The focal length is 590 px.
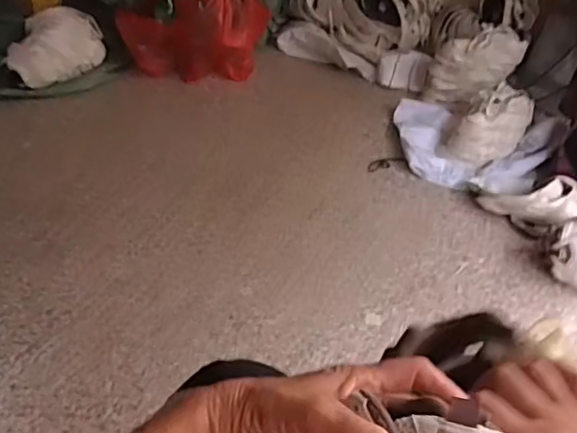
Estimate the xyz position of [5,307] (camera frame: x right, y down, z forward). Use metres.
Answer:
(-0.493, 0.159, 1.014)

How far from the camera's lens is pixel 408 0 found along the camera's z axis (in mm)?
1857

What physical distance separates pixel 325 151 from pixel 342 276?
0.44m

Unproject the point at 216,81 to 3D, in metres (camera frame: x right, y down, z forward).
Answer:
(-0.208, -0.387, 1.726)

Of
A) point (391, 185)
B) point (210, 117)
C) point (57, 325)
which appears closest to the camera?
point (57, 325)

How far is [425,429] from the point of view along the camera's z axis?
0.31m

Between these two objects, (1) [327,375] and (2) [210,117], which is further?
(2) [210,117]

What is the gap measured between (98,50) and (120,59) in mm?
64

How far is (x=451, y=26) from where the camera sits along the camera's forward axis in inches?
77.60

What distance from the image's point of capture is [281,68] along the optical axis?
1.84 m

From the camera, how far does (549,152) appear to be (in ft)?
5.15

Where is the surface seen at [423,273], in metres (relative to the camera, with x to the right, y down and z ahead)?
(0.278, 0.119, 1.225)

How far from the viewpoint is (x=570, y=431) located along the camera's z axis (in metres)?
0.36

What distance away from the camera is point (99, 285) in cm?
108.9

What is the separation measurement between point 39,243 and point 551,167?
125.7 cm

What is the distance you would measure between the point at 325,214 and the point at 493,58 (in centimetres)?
67.8

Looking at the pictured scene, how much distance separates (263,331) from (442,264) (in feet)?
1.41

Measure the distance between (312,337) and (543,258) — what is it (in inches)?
21.93

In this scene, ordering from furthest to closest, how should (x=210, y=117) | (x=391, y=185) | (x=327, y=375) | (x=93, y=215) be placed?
(x=210, y=117)
(x=391, y=185)
(x=93, y=215)
(x=327, y=375)

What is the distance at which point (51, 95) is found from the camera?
1554 millimetres

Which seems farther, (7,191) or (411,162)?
(411,162)

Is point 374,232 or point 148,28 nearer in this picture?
point 374,232

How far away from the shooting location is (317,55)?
1.84m
